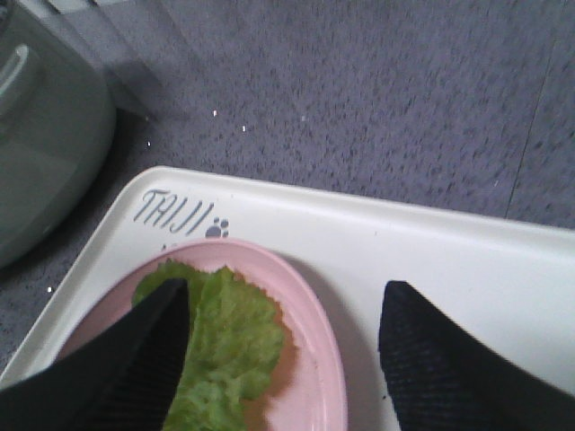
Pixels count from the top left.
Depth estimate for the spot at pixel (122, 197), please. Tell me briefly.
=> The spot at pixel (122, 197) sits 0.378m from the camera.
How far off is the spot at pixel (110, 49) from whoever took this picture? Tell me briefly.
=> The spot at pixel (110, 49) is at a depth of 0.612m.
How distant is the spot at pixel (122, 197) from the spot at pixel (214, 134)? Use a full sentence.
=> The distance separating the spot at pixel (214, 134) and the spot at pixel (122, 197) is roughly 0.096m.
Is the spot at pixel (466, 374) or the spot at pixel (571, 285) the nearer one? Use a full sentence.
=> Of the spot at pixel (571, 285) and the spot at pixel (466, 374), the one nearer the lens is the spot at pixel (466, 374).
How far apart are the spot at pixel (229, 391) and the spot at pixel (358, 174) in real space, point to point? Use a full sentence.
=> The actual distance between the spot at pixel (229, 391) and the spot at pixel (358, 174) is close to 0.154m.
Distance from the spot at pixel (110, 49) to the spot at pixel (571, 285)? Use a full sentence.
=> The distance of the spot at pixel (571, 285) from the spot at pixel (110, 49) is about 0.606m.
